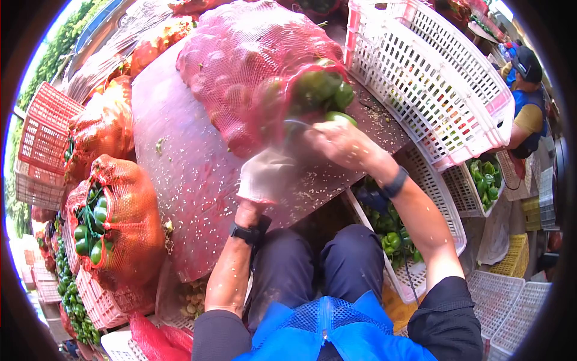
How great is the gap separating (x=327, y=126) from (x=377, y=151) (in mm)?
96

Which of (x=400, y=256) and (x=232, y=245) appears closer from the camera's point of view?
(x=232, y=245)

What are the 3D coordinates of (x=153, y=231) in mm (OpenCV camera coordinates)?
(-335, 120, 371)

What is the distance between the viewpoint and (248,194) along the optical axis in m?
0.338

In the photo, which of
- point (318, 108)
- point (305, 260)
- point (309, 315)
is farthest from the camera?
point (318, 108)

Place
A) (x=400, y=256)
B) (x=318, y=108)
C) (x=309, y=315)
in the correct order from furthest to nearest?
(x=400, y=256) → (x=318, y=108) → (x=309, y=315)

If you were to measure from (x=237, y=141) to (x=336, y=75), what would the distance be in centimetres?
27.4

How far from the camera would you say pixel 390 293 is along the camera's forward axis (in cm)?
64.8

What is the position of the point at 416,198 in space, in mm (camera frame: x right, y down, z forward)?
(231, 24, 266)

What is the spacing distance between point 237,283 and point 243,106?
1.172 ft

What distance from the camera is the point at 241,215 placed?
1.128ft

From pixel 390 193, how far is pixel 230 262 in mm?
324

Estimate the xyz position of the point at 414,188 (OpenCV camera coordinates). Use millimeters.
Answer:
(226, 7, 268)

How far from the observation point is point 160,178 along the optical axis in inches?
21.54

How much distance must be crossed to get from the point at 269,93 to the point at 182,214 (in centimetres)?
44.5

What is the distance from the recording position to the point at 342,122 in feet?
0.981

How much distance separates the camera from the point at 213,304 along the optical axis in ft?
0.950

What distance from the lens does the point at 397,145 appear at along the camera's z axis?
461 mm

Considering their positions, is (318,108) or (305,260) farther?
(318,108)

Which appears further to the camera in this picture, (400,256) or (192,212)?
(400,256)

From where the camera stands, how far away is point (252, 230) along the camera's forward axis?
13.46 inches

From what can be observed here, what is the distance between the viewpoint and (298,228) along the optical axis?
80.7 cm

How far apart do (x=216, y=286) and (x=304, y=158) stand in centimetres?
36.8
